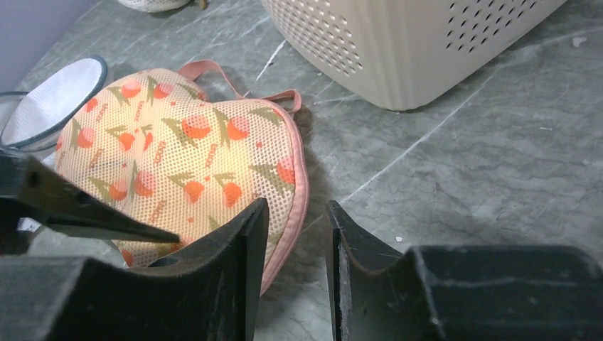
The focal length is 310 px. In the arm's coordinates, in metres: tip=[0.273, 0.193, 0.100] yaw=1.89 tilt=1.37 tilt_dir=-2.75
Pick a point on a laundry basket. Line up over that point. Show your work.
Laundry basket: at (398, 49)
Spot straight below the gripper: (343, 250)
Error right in the picture ≈ 0.061 m
Error up in the picture ≈ 0.099 m
Picture right, in the arm's axes = (cos(yaw), sin(yaw)) = (cos(1.89), sin(1.89)) = (-0.314, 0.949)
Picture up, in the arm's axes = (-sin(yaw), cos(yaw)) = (-0.949, -0.314)
Move = error right × picture right + error up × picture up = 0.061 × (-0.314, 0.949) + 0.099 × (-0.949, -0.314) = (-0.113, 0.027) m
Goal = tip + move = (0.273, 0.193) + (-0.113, 0.027) = (0.160, 0.220) m
Distance to move = √((-0.113)² + 0.027²) = 0.116 m
Lined up already (within 0.02 m)? 0.116 ≥ 0.02, so no
